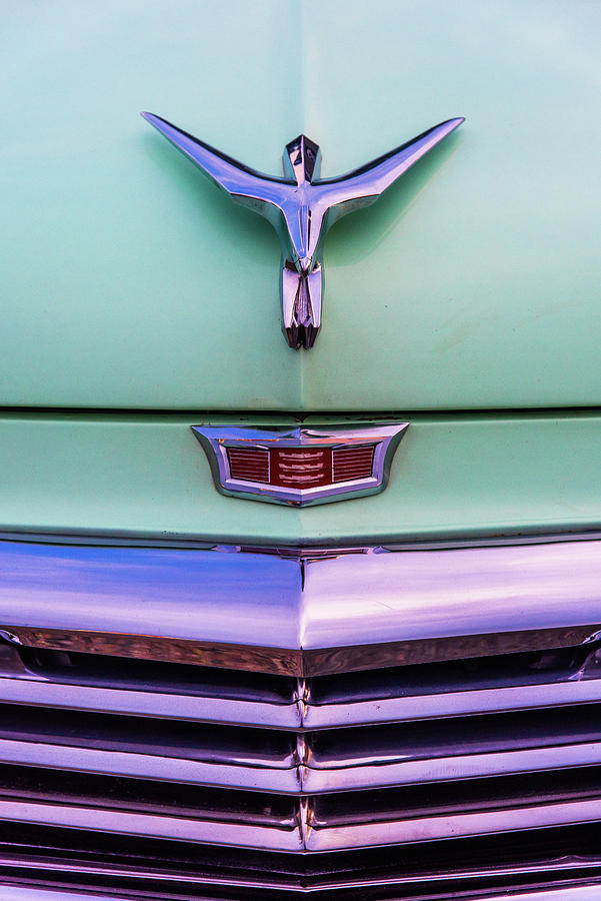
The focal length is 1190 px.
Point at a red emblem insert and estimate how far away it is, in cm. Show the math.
Location: (301, 465)
Endpoints: (230, 466), (372, 465)
Apparent span = √((372 − 230)² + (466 − 465)²) = 142 px
Physical span ≈ 11.7 cm
Distance from the camera = focal length × physical span / apparent span = 1190 × 11.7 / 142 = 98.0 cm
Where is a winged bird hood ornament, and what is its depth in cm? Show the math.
Location: (301, 205)
Endpoints: (142, 115), (460, 124)
Apparent span = √((460 − 142)² + (124 − 115)²) = 318 px
Physical span ≈ 25.6 cm
Distance from the camera = focal length × physical span / apparent span = 1190 × 25.6 / 318 = 95.8 cm
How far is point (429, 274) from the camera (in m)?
0.975
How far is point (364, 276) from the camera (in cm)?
97.0
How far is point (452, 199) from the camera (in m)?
0.995
